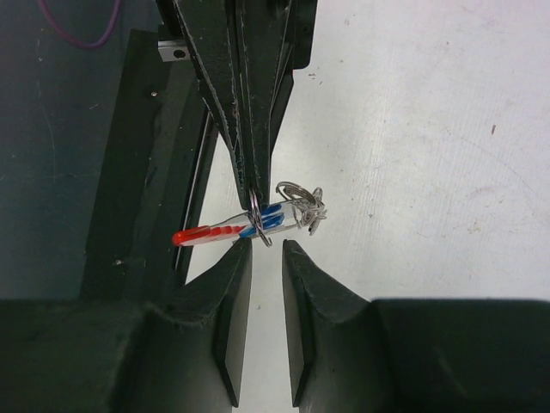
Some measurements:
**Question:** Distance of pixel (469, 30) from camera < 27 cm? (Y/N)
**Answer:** N

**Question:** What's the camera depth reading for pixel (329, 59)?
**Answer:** 44.9 cm

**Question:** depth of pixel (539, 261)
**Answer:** 41.1 cm

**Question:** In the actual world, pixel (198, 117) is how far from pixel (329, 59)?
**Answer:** 19.5 cm

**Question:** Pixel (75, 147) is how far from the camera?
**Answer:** 49.3 cm

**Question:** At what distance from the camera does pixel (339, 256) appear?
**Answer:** 44.2 cm

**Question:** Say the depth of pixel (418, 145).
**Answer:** 43.2 cm

